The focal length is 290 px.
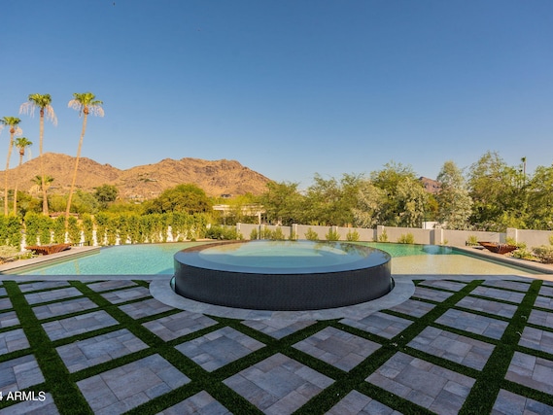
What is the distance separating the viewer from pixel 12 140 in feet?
92.6

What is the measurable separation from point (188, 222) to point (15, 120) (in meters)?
20.8

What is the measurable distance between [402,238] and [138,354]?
17.2m

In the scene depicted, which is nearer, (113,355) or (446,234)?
(113,355)

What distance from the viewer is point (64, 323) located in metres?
5.05

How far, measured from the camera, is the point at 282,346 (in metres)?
4.13

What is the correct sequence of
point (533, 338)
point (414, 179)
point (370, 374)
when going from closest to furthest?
1. point (370, 374)
2. point (533, 338)
3. point (414, 179)

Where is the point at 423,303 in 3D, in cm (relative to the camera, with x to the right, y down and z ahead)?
(311, 203, 595)

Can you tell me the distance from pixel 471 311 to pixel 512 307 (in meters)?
1.02

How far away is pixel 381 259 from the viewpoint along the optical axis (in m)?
7.12

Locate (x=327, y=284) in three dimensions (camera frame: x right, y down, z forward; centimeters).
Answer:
(101, 153, 566)

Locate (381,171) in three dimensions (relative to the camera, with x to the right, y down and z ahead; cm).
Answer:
(1058, -360, 2846)

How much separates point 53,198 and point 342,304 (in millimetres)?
57059

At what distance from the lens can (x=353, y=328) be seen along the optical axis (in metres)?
4.73

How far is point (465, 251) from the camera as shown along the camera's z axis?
1448cm

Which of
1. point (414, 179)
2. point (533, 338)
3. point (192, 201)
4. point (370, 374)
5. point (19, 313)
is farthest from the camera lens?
point (192, 201)

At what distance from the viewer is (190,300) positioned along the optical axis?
6216mm

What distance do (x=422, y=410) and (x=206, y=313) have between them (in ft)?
12.6

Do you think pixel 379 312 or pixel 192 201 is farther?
pixel 192 201

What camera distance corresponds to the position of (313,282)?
18.4ft

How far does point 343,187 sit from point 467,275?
62.2ft

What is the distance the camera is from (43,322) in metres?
5.08

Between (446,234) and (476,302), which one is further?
(446,234)
